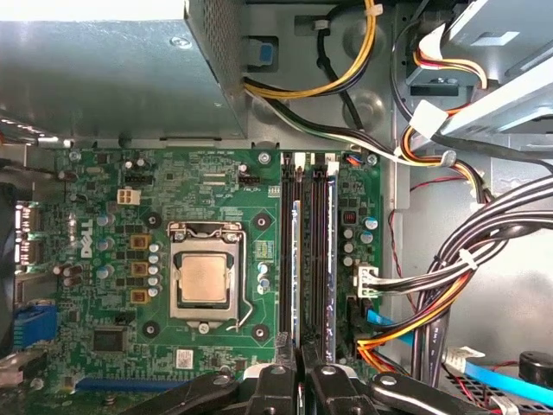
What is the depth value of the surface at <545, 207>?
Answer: 160 mm
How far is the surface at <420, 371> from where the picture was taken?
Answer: 180 mm
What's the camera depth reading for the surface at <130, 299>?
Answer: 236 mm
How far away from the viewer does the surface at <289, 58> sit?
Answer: 247 mm
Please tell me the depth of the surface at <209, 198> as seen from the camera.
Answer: 236 mm
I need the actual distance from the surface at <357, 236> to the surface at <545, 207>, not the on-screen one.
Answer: 103 mm
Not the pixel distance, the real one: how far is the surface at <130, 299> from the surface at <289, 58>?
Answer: 205 mm
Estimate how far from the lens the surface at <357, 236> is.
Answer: 231 mm
